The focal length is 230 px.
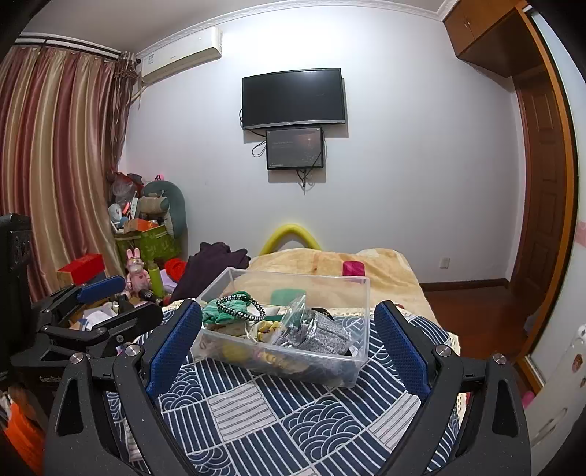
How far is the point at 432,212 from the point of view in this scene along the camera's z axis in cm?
142.6

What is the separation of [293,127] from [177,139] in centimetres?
99.2

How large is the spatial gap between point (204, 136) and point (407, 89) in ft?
5.228

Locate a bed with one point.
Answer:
(370, 271)

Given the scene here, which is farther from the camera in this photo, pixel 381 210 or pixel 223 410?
pixel 381 210

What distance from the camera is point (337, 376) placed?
0.746 ft

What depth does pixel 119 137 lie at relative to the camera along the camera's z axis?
1548mm

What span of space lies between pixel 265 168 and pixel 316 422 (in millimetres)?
1576

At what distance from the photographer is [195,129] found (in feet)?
5.113

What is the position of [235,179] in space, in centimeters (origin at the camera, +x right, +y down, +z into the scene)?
(-38.6, -48.5, 163.6)

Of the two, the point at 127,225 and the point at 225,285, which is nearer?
the point at 225,285

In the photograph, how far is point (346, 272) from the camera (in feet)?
2.620

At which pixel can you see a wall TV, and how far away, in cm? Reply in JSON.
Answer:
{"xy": [294, 98], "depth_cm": 131.9}

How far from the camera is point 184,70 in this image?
1.404m

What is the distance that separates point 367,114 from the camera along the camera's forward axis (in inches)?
51.89

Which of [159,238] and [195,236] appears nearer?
[159,238]

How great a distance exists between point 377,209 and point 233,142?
116.3cm

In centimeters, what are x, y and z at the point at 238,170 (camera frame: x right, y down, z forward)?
(-36.1, -54.9, 160.9)

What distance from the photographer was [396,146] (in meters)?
1.345
